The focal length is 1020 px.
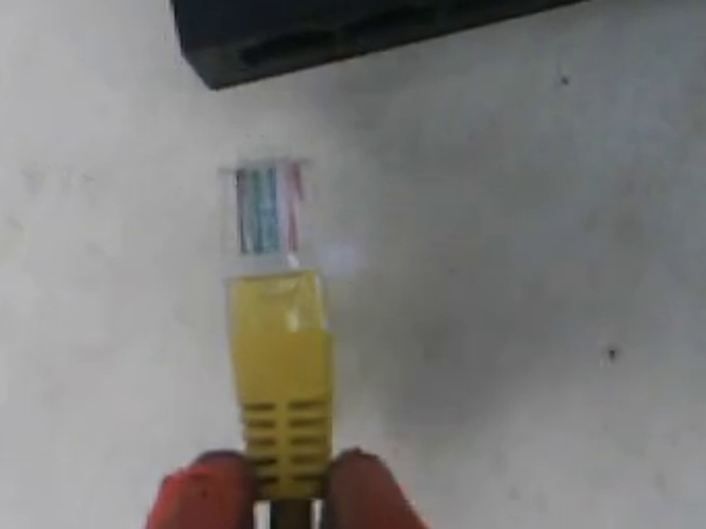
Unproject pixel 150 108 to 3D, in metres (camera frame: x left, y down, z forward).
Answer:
(0.030, -0.023, 0.148)

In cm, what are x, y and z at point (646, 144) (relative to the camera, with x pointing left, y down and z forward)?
(-4.1, -1.7, 14.6)

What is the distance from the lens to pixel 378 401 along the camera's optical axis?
144 millimetres

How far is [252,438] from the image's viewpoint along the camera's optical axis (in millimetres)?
110

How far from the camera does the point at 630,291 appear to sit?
0.145 m

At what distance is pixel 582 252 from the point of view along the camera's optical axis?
14.5 cm

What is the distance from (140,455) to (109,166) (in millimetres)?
42

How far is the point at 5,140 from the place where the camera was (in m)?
0.148

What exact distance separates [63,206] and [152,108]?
0.019 m

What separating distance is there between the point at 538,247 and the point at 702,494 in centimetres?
3.9

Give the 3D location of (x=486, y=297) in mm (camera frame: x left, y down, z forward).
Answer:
(-19, 5, 145)

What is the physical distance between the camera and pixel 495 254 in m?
0.145

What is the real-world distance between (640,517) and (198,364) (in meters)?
0.064

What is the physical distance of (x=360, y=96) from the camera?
147mm

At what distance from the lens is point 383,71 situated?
14.8 centimetres

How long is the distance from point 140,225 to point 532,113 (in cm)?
5.8

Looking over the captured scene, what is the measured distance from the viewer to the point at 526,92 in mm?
147
